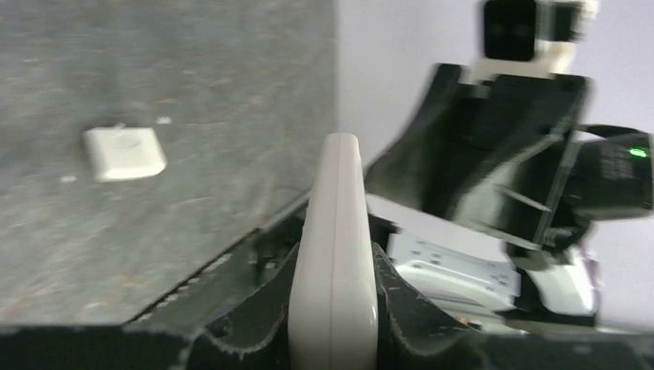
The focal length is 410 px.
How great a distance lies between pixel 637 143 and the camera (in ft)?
0.893

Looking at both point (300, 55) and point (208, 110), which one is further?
point (300, 55)

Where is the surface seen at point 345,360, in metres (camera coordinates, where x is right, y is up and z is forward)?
(0.003, -0.030, 0.070)

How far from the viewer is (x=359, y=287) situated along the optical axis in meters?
0.078

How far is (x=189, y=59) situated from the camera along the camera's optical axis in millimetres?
369

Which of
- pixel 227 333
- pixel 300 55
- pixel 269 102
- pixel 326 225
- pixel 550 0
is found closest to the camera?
pixel 227 333

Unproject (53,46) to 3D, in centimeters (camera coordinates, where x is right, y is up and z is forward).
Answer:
(-16.4, 8.4, 25.3)

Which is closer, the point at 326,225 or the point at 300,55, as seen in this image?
the point at 326,225

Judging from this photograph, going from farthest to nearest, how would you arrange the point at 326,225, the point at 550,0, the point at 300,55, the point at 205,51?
the point at 300,55
the point at 205,51
the point at 550,0
the point at 326,225

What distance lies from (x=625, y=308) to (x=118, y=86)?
3.053ft

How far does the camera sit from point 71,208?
0.273 meters

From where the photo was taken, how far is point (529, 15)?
251 mm

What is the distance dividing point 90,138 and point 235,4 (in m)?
0.224

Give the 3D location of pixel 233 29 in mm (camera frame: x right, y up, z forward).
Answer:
(-96, 161, 431)

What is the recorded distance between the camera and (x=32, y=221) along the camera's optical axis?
9.82 inches

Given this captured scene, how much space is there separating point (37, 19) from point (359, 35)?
0.614 m

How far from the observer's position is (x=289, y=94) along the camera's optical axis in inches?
22.41

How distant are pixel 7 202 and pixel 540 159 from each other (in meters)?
0.304

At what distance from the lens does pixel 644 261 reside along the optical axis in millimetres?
732

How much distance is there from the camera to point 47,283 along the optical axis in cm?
26.2

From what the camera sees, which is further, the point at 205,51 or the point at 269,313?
the point at 205,51

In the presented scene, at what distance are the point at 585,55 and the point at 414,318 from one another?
0.767m

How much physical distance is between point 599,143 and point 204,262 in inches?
14.26
